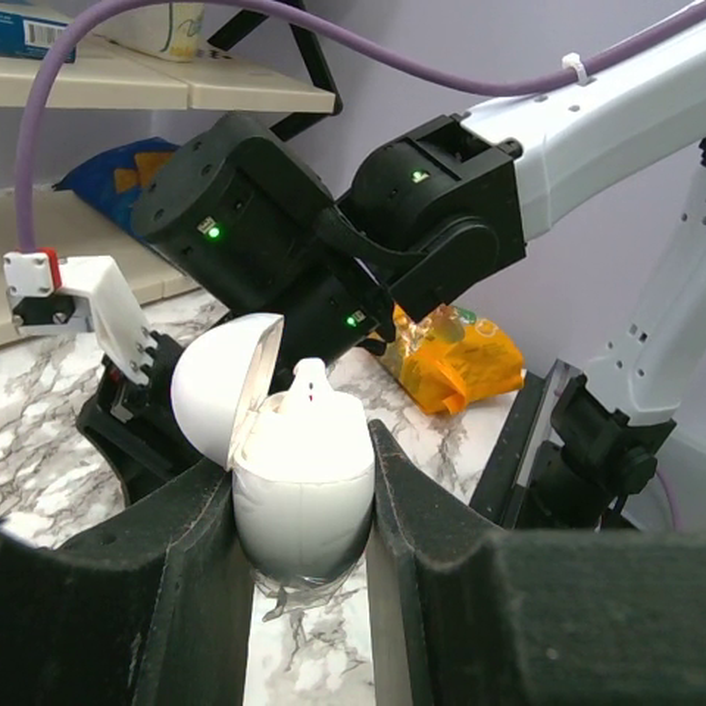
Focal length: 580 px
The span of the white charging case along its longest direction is 5.4 centimeters.
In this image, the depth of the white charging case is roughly 9.6 centimeters.
